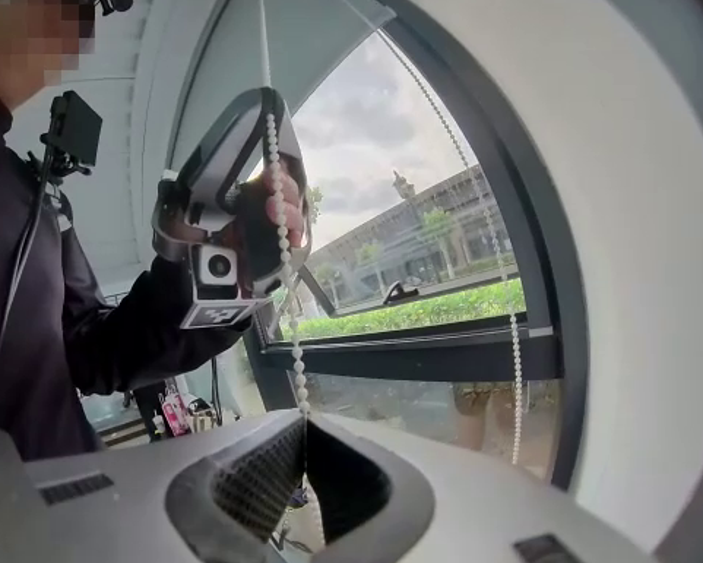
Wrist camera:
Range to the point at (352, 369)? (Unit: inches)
I'd say 19.3 inches.
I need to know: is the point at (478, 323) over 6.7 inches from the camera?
Yes.
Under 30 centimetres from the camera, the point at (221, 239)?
Yes.
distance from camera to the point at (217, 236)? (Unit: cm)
The depth is 15.7 centimetres.
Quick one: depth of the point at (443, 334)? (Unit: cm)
Roughly 35.6 centimetres from the viewpoint.
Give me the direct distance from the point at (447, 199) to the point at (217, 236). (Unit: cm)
roughly 59.4 centimetres
